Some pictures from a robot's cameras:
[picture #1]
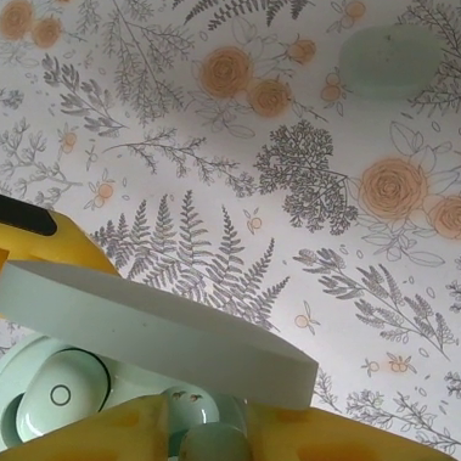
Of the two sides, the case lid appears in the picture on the left.
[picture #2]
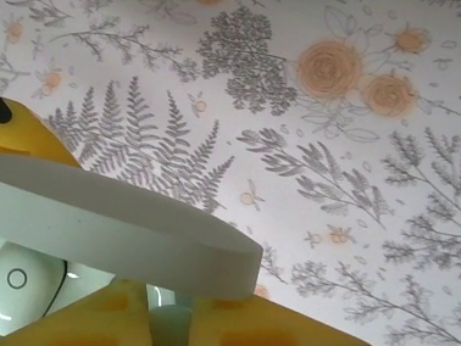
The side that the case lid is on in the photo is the left.
